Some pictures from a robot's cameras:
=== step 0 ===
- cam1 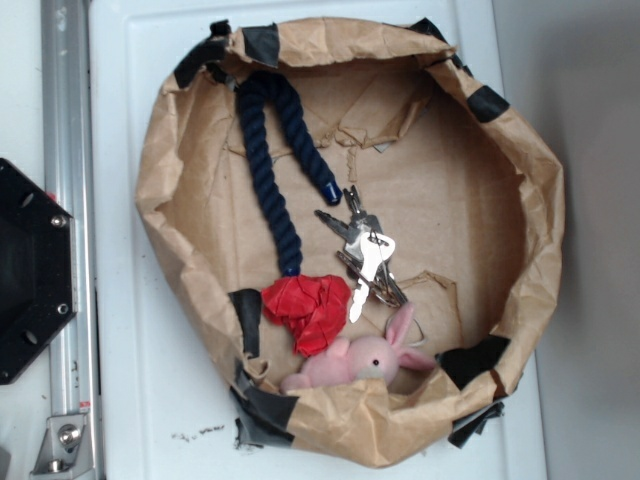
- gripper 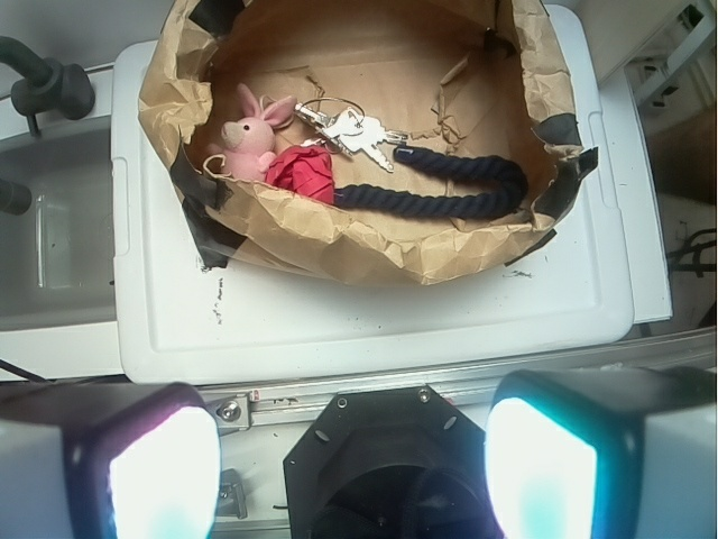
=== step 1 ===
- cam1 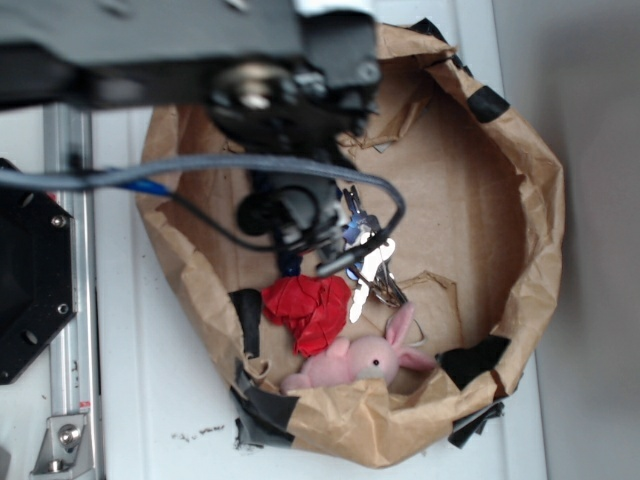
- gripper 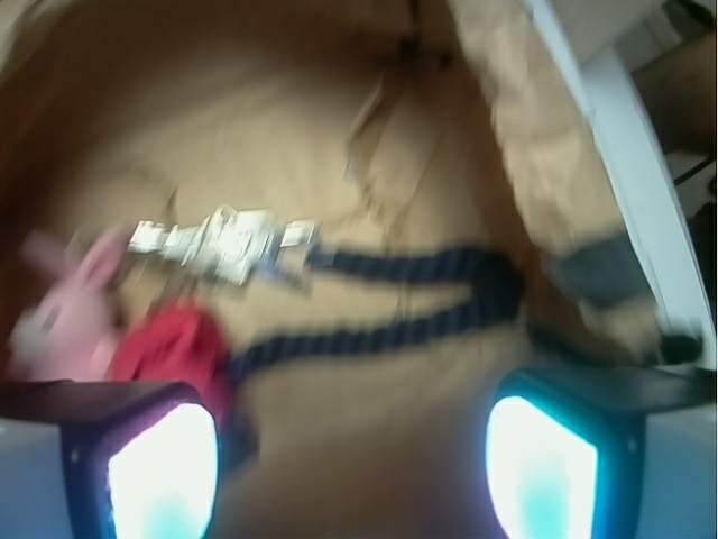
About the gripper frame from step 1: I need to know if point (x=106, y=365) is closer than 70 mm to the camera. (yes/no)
No.
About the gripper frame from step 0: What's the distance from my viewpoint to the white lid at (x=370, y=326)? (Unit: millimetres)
Approx. 297 mm.
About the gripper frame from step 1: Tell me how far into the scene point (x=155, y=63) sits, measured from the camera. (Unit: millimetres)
Approx. 168 mm.
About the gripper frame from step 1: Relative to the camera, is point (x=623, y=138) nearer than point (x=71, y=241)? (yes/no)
No.
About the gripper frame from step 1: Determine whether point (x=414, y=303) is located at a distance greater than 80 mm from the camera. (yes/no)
Yes.
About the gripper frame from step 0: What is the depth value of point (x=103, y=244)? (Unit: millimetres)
Approx. 313 mm.
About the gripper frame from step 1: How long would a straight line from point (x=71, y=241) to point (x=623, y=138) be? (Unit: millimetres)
Approx. 309 mm.
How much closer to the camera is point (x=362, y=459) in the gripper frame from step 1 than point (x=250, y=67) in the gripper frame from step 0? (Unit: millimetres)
121 mm.
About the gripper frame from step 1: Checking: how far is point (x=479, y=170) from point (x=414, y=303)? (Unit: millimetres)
Approx. 77 mm.
